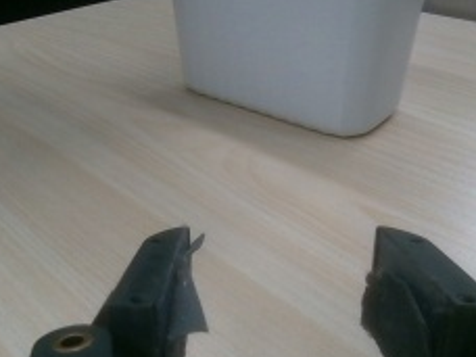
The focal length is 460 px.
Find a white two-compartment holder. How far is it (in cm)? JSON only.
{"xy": [295, 46], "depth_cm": 24.2}
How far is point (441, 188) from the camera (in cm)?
22.3
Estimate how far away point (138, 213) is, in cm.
21.2
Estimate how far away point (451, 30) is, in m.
0.421
